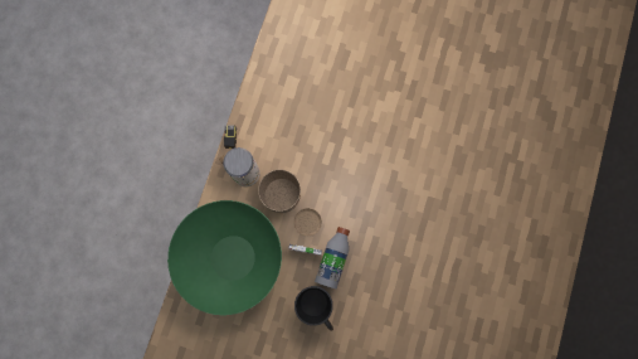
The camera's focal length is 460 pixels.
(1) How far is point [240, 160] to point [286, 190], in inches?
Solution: 6
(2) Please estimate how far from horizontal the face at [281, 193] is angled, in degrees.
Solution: 0
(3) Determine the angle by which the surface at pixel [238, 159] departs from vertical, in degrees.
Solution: 90
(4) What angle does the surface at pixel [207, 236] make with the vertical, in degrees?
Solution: 44
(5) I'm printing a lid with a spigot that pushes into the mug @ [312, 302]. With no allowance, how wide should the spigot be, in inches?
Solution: 3
